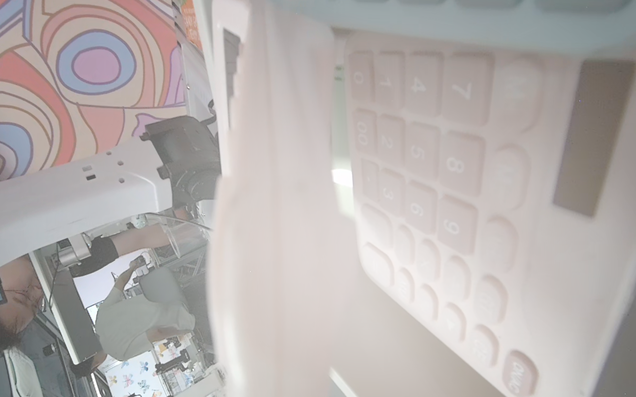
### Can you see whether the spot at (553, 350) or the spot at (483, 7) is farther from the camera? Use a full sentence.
From the camera's viewpoint, the farther of the spot at (553, 350) and the spot at (483, 7) is the spot at (553, 350).

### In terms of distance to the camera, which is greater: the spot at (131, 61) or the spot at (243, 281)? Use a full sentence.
Depth comparison of the spot at (131, 61) and the spot at (243, 281): the farther is the spot at (131, 61).

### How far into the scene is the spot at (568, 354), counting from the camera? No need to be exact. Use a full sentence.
The z-distance from the camera to the spot at (568, 354) is 11cm.

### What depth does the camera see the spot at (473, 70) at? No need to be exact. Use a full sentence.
The spot at (473, 70) appears at a camera distance of 11cm.

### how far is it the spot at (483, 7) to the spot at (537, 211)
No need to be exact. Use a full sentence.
Taking depth into account, the spot at (483, 7) and the spot at (537, 211) are 5cm apart.

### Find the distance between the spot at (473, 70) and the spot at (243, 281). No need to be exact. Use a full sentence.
The estimated distance from the spot at (243, 281) to the spot at (473, 70) is 9cm.

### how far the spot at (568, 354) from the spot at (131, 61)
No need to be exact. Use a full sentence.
The 3D distance between the spot at (568, 354) and the spot at (131, 61) comes to 68cm.

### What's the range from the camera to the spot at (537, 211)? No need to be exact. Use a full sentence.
In this image, the depth of the spot at (537, 211) is roughly 11cm.

